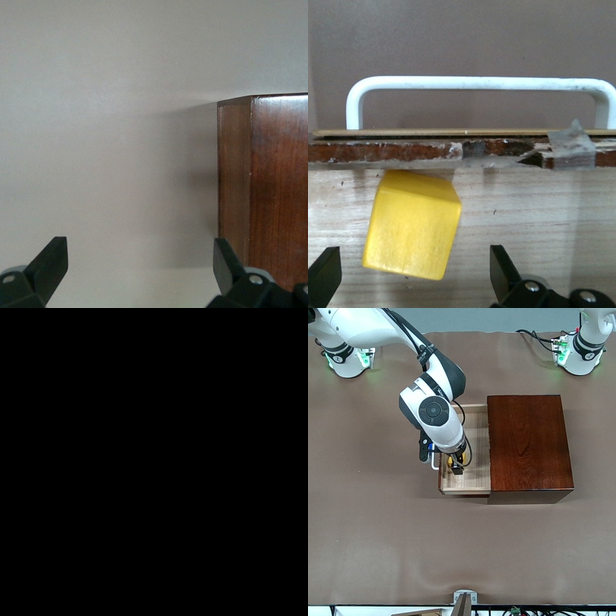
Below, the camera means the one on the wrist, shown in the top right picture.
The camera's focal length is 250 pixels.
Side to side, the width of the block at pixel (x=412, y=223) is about 0.049 m.
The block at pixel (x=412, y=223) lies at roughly 0.141 m from the camera.
